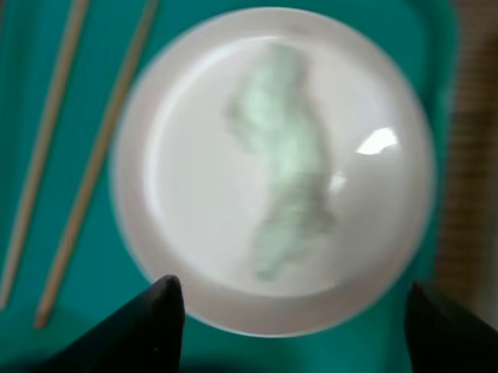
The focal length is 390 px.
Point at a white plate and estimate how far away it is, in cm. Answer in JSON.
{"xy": [190, 181], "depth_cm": 24.5}
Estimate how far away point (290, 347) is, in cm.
23.5
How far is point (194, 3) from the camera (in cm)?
25.5
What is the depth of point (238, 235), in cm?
23.8
